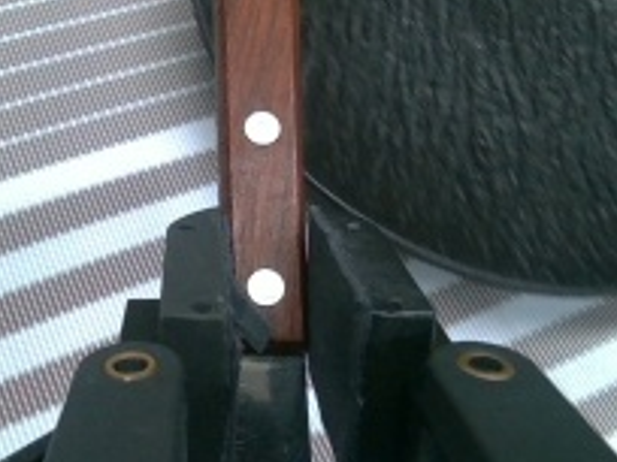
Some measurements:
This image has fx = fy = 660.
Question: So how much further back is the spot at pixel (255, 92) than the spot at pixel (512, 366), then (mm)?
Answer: 21 millimetres

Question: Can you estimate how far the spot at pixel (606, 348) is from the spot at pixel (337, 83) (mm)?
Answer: 115 millimetres

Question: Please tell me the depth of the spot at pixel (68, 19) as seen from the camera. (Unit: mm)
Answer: 212 millimetres

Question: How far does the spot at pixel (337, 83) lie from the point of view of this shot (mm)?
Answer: 215 millimetres

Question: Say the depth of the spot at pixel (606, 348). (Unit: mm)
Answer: 213 millimetres

